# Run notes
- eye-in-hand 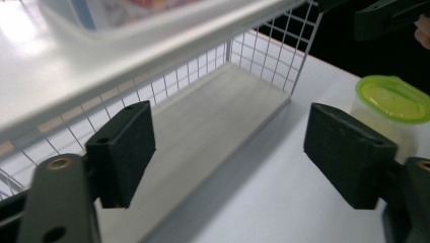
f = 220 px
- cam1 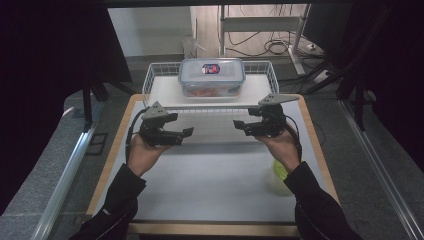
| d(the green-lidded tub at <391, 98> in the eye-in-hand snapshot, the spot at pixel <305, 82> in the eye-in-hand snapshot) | 14.7 centimetres |
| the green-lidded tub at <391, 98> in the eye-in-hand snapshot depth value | 32.6 centimetres |
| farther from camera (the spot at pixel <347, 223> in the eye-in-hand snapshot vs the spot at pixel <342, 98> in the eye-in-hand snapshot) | the spot at pixel <342, 98> in the eye-in-hand snapshot |
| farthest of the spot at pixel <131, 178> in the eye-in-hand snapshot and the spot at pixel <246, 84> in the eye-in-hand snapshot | the spot at pixel <246, 84> in the eye-in-hand snapshot |
